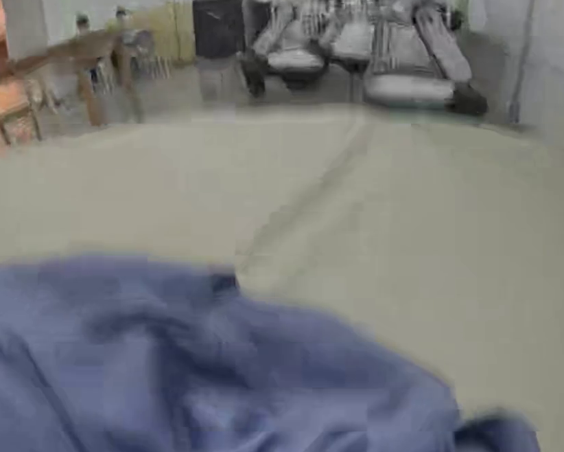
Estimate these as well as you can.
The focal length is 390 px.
- Which sits in front relative to the camera, the spot at (x=339, y=106) or the spot at (x=254, y=296)?
- The spot at (x=254, y=296) is nearer the lens.
- how far away is the spot at (x=309, y=261) from the camera in this shot
(in millimetres)
- Approximately 311 mm.
- What's the camera's distance to the spot at (x=23, y=203) (millimetres)?
- Depth: 541 mm.
- Could you tell me how far apart the spot at (x=23, y=203) and the spot at (x=542, y=355) really are (millimetres)?
- Roughly 677 mm in a straight line.
- Please tell me whether the spot at (x=484, y=286) or the spot at (x=542, y=355) is farther from the camera.
- The spot at (x=484, y=286) lies farther out.
- Kindly provide the distance between the spot at (x=420, y=262) and the spot at (x=254, y=296). (in millimetres)
- ~136 mm
- Give me the range from the camera to the spot at (x=420, y=262). (in millimetres)
- Somewhere near 301 mm.
- For the log: distance between the spot at (x=309, y=261) and the spot at (x=339, y=106) (millimetres)?
- It's about 2991 mm.
